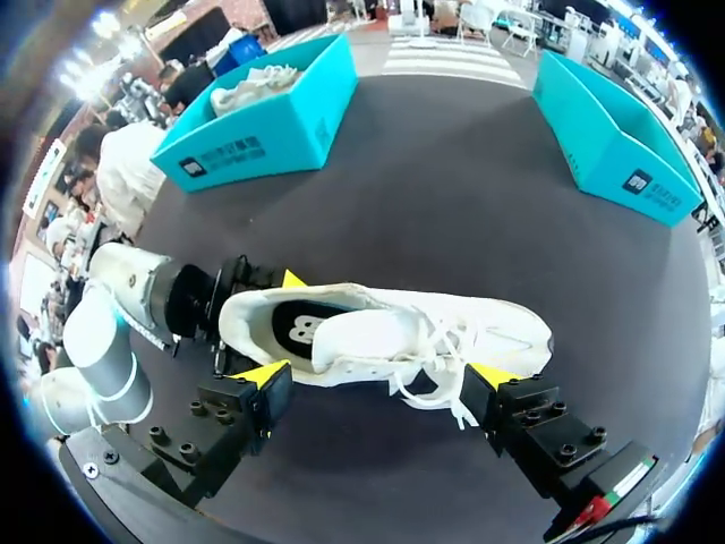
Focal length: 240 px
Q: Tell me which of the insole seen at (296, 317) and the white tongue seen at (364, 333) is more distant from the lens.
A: The insole
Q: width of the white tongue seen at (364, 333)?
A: 3.0 cm
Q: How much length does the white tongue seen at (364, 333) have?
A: 6.9 cm
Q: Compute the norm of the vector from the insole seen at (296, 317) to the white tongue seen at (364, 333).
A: 10.2 cm
